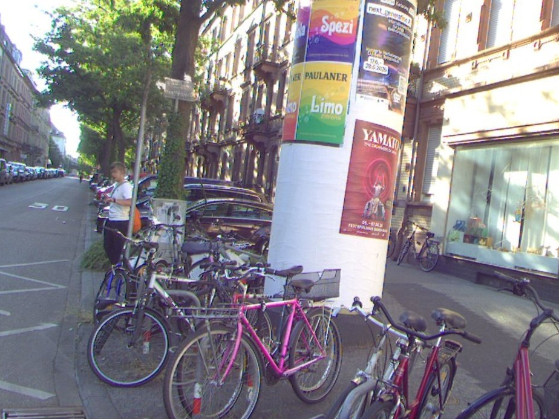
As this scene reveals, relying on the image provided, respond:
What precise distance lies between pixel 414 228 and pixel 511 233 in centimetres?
385

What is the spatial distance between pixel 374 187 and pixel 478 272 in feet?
25.3

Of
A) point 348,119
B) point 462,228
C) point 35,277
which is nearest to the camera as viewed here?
point 348,119

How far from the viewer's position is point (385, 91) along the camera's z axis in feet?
21.3

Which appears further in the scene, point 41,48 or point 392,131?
point 41,48

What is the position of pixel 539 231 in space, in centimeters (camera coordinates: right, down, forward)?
(563, 45, 1235)

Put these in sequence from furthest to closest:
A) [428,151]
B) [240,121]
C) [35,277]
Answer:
1. [240,121]
2. [428,151]
3. [35,277]

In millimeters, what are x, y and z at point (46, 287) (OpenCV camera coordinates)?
(-3283, 1082, 8963)

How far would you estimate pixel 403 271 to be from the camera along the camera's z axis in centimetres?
1427

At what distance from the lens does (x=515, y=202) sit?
1300 centimetres

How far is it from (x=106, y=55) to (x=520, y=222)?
1602 centimetres

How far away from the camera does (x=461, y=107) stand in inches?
574

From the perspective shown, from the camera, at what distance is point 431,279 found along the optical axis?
43.8ft

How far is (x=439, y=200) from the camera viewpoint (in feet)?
49.5

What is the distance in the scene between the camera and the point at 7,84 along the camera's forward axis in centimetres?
8519

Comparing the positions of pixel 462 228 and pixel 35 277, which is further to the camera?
pixel 462 228

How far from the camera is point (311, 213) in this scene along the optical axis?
6.50 m

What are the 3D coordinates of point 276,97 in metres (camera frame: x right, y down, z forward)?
(-0.04, -5.69, 31.88)

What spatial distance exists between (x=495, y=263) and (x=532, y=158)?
2376mm

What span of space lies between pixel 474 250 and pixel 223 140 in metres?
31.5

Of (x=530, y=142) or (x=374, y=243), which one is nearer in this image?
(x=374, y=243)

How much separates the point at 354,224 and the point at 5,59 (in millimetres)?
85225

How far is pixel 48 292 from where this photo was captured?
8.60 metres
